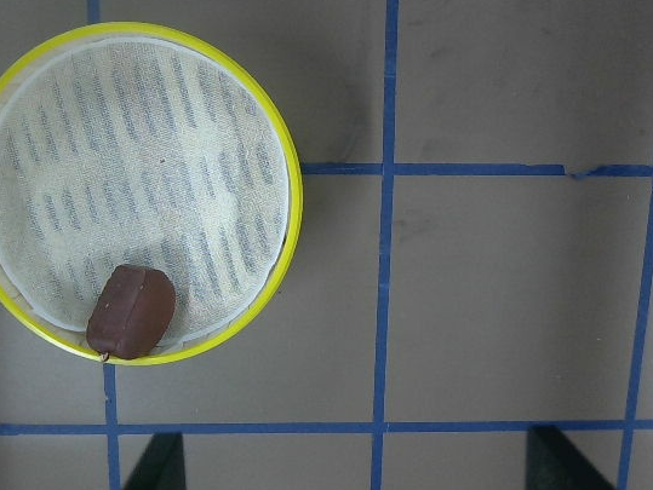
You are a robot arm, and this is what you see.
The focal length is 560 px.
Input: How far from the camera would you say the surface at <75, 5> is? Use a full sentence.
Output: The range from the camera to the surface at <75, 5> is 0.440 m.
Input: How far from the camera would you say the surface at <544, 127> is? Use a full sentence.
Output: The range from the camera to the surface at <544, 127> is 0.478 m.
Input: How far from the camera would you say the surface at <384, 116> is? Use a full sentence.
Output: The range from the camera to the surface at <384, 116> is 0.469 m.
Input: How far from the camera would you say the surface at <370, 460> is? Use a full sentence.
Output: The range from the camera to the surface at <370, 460> is 0.530 m.
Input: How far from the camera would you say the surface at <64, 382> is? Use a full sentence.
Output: The range from the camera to the surface at <64, 382> is 0.501 m.
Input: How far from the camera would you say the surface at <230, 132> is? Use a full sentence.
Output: The range from the camera to the surface at <230, 132> is 0.381 m.
